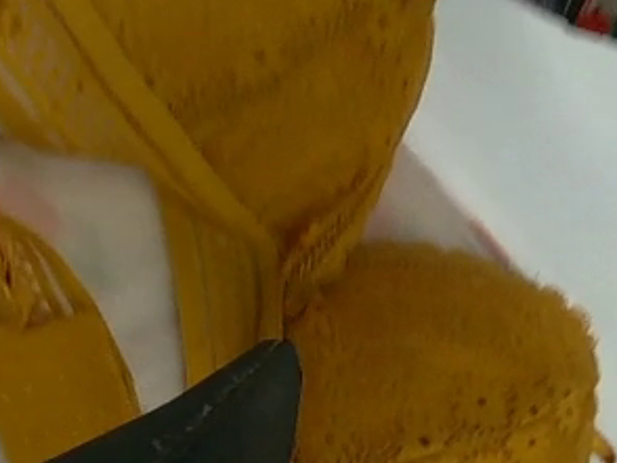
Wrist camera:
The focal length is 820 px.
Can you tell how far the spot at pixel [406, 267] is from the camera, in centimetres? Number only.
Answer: 25.5
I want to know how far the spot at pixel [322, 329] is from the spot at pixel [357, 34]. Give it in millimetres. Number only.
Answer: 82
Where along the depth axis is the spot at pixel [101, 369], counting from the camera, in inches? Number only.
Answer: 8.7
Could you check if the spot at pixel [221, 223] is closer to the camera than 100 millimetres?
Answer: no
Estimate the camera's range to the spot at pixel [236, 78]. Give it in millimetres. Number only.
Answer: 210
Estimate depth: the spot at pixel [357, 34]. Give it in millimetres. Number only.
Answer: 216
